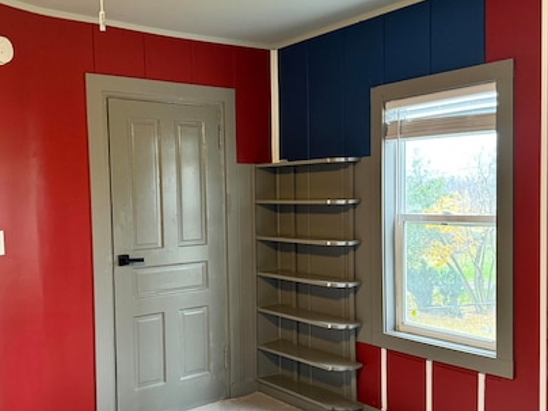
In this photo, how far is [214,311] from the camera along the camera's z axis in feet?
13.1

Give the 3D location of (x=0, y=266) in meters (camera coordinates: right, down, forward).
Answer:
(-1.41, 0.31, 2.96)

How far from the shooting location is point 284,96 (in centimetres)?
423

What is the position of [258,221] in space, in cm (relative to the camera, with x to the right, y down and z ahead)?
(-11, 12, 422)

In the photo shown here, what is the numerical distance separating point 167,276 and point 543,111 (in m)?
2.35

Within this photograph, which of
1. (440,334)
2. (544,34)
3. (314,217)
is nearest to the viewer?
(544,34)

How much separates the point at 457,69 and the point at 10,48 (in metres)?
2.32

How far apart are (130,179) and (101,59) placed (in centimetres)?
73

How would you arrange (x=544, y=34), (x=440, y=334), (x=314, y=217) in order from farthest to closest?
(x=314, y=217) → (x=440, y=334) → (x=544, y=34)

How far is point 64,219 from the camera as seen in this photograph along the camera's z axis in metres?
3.32

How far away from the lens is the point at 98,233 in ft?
11.3

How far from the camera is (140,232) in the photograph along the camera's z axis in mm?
3653

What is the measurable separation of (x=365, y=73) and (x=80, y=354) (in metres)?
2.39

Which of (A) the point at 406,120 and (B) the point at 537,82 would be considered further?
(A) the point at 406,120

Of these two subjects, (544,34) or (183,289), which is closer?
(544,34)

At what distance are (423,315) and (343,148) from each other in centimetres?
114

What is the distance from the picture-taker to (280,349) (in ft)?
13.3

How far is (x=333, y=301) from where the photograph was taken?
3841mm

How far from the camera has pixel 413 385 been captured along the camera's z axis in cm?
338

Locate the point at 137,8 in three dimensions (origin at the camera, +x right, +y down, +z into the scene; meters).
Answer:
(-0.77, -1.10, 3.33)

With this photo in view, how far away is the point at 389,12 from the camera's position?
3445mm

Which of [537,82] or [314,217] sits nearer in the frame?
[537,82]

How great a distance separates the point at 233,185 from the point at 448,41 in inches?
65.7
